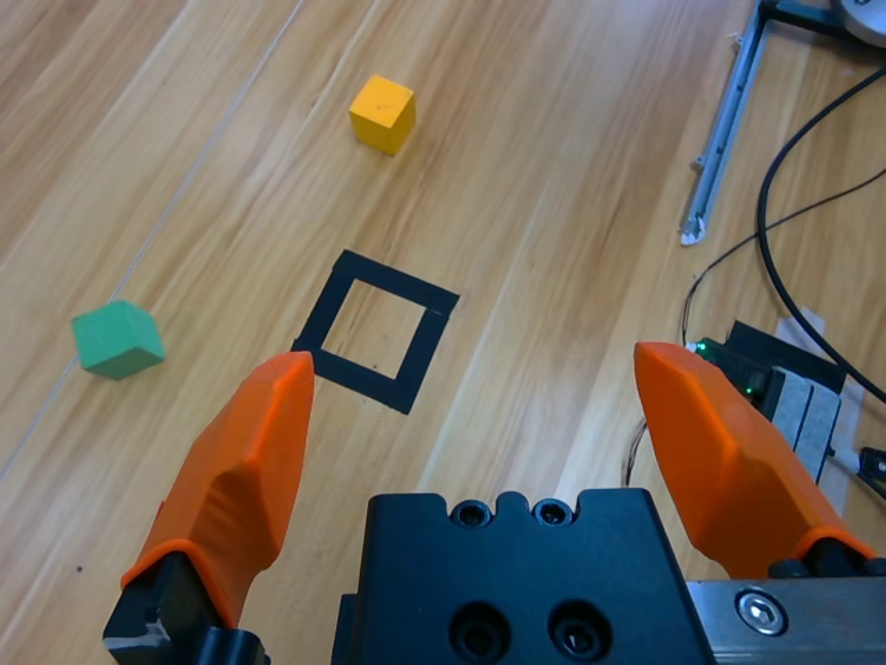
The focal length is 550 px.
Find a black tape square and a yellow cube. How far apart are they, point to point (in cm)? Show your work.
Black tape square: at (398, 394), depth: about 40.8 cm
Yellow cube: at (382, 110), depth: about 43.3 cm
Difference across the image: about 22.4 cm
Depth difference = 43.3 - 40.8 = 2.5 cm
Total distance = sqrt(difference across the image^2 + depth difference^2) = sqrt(22.4^2 + 2.5^2) = 22.5 cm
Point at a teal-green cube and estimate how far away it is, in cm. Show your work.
Position in the image: (115, 335)
Edge pixels: (102, 306), (131, 375)
Size in the image = sqrt((131 - 102)^2 + (375 - 306)^2) = 75 px
Actual size: about 5.5 cm
Distance from the camera = focal length * actual size / size in the image = 550 * 5.5 / 75 = 40.3 cm
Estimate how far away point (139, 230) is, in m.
0.450
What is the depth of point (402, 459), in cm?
39.4
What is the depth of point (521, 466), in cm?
39.1
